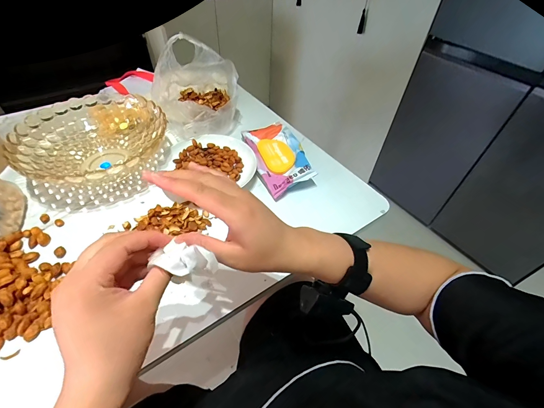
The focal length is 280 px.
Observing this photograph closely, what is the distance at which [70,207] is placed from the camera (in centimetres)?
54.0

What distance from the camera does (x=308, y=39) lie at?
1.533 m

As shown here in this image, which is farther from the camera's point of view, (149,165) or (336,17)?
(336,17)

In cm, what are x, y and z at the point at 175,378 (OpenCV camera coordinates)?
(-33.0, 59.5, 95.3)

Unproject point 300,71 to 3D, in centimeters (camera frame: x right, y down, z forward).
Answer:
(17.3, -80.5, 170.4)

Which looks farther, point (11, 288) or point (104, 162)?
point (104, 162)

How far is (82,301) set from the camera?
20.5 cm

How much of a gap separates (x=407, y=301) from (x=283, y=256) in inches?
6.97

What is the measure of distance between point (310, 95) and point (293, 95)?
0.179 m

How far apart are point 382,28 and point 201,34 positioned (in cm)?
101.0

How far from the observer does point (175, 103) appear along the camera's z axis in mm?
650

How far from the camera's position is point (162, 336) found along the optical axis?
392mm

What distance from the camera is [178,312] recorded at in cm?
41.4

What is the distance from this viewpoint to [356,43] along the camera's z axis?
1310mm

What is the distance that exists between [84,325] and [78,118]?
60.1 cm

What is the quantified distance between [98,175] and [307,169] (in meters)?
0.384

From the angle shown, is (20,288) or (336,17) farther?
(336,17)

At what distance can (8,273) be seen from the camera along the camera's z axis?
0.421 m

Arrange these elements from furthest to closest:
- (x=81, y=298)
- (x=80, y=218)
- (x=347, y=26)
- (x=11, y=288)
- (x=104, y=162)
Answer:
(x=347, y=26) → (x=104, y=162) → (x=80, y=218) → (x=11, y=288) → (x=81, y=298)

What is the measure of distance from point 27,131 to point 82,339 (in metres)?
0.564

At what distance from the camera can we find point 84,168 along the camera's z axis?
600 millimetres

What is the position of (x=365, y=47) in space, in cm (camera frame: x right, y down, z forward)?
(42.5, -71.2, 127.3)

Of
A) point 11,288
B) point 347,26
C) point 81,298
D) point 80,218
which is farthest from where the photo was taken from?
point 347,26
